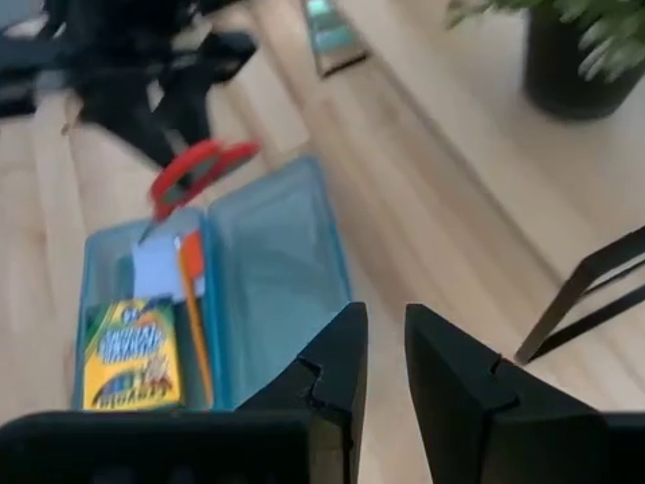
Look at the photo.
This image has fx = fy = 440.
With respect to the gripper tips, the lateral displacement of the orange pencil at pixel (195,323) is 0.153 m left.
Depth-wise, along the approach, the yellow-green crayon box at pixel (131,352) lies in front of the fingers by 0.217 m.
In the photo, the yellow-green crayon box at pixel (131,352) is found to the left of the gripper.
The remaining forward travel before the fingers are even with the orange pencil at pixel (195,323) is 0.255 m.
